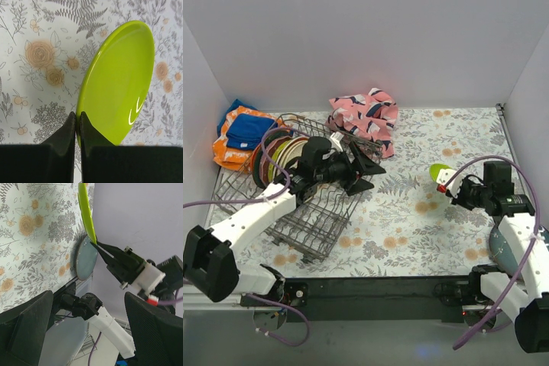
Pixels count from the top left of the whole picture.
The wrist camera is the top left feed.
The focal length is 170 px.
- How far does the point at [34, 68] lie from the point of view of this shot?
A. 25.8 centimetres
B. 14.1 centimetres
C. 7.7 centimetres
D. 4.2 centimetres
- A.
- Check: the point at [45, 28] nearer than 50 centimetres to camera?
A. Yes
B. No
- A.
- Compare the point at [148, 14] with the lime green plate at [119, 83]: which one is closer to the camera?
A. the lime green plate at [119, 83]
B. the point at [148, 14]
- A.
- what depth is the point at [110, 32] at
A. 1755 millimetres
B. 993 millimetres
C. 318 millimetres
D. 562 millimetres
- C.
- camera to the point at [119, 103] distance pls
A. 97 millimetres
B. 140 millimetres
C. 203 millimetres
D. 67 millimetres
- C.
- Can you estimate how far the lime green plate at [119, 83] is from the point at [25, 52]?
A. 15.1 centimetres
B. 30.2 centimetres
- A.
